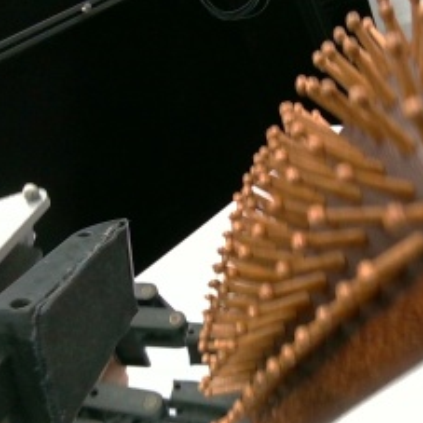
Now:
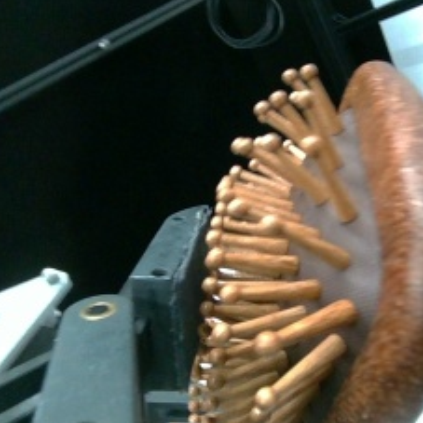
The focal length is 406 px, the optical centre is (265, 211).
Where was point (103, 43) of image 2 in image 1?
[85, 7]
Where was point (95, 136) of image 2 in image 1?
[77, 104]
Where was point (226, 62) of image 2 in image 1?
[212, 33]
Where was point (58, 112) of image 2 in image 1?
[39, 77]
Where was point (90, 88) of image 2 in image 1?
[72, 53]
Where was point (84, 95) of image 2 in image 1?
[66, 61]
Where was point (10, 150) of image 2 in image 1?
out of view
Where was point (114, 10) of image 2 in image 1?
out of view
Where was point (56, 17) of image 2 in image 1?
out of view
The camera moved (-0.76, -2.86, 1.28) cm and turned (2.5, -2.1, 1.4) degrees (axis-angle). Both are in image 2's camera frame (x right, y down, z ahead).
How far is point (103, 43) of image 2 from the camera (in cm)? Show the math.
Same point in image 1: (85, 7)
Lens distortion: small
Without the rotation = (85, 7) rotated by (-2.5, 2.1, -1.4) degrees = (101, 36)
Parallax in y = 36 − 43 = -7 px, too small to triangulate
Depth by eye ≈ 112.8 cm
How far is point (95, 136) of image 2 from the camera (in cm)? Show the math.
Same point in image 1: (77, 104)
Lens distortion: small
Without the rotation = (77, 104) rotated by (-2.5, 2.1, -1.4) degrees = (94, 129)
Parallax in y = 129 − 136 = -7 px, too small to triangulate
Depth by eye ≈ 119.9 cm
